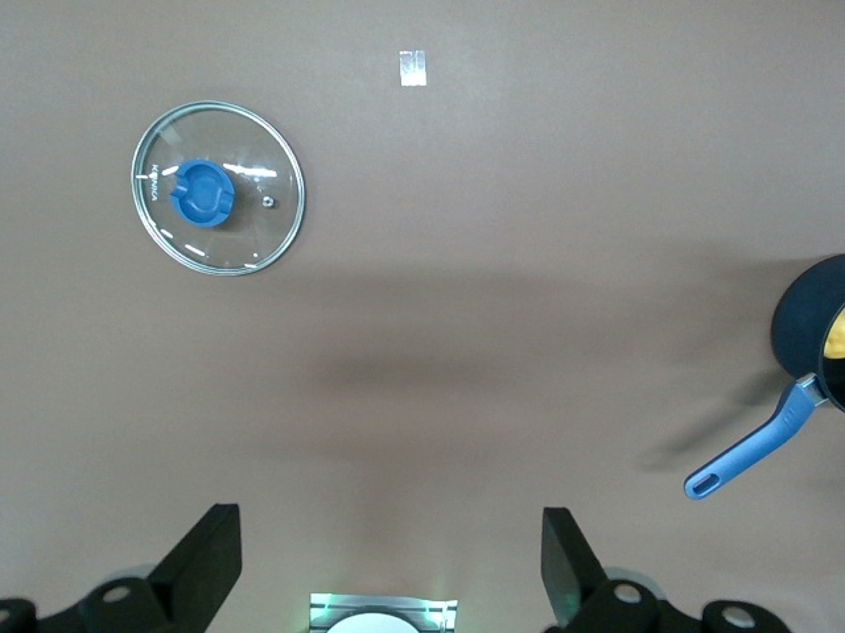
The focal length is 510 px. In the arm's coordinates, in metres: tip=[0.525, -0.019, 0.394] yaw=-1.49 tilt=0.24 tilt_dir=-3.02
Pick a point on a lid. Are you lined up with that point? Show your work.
Lid: pixel (218, 187)
Going straight down, the gripper lands at: (411, 259)
Gap right in the picture ≈ -0.181 m
Gap up in the picture ≈ 0.082 m
Picture right, in the arm's axes = (cos(yaw), sin(yaw)) = (cos(-1.49), sin(-1.49)) = (0.081, -0.997)
Picture up, in the arm's axes = (-sin(yaw), cos(yaw)) = (0.997, 0.081)
Move = gap right × picture right + gap up × picture up = -0.181 × (0.081, -0.997) + 0.082 × (0.997, 0.081) = (0.067, 0.187) m
Goal = tip + move = (0.525, -0.019) + (0.067, 0.187) = (0.592, 0.168) m
Distance to move = √(0.067² + 0.187²) = 0.199 m
Lined up (within 0.02 m)? 0.199 ≥ 0.02, so no
